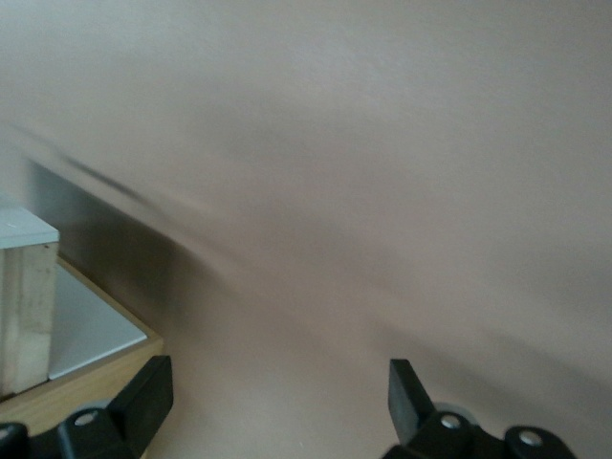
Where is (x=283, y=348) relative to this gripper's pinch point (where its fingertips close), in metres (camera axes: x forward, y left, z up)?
(0.163, 0.011, -0.044)

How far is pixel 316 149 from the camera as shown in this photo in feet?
0.907

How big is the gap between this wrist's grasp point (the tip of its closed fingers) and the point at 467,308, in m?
0.136

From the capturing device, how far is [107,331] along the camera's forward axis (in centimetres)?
40.8

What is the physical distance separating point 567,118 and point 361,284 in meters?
0.161

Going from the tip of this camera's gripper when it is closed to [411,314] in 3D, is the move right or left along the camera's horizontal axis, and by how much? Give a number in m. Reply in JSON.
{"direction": "right", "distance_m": 0.083}

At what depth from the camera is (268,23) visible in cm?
28.1

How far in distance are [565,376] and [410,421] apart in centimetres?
15.4

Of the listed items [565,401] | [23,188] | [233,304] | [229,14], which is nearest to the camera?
[565,401]

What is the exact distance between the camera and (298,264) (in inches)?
11.91

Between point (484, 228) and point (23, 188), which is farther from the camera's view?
point (23, 188)

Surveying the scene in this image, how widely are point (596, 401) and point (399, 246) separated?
141mm

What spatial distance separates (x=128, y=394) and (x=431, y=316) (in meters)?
0.194

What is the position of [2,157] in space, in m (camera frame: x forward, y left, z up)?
(0.565, 0.472, 0.114)

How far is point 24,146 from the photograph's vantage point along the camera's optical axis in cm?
52.2

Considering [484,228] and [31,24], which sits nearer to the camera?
[484,228]

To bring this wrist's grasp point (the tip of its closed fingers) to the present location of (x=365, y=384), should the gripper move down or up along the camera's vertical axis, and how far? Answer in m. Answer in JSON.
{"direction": "down", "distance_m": 0.061}

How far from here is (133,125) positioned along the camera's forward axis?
1.266 ft

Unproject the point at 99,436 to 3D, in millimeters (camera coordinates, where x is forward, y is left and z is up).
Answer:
(98, 56, -55)

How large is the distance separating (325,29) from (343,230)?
5.64 inches

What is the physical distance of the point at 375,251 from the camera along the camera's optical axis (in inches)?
10.45

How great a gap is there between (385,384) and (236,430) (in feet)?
0.622

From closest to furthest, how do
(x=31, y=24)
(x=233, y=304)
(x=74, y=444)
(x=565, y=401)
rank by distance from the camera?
(x=74, y=444) < (x=565, y=401) < (x=233, y=304) < (x=31, y=24)

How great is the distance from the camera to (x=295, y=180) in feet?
0.956

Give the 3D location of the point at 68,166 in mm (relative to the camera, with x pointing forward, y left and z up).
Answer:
(469, 307, 82)

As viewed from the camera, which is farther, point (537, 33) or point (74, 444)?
point (537, 33)

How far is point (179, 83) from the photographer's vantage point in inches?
13.45
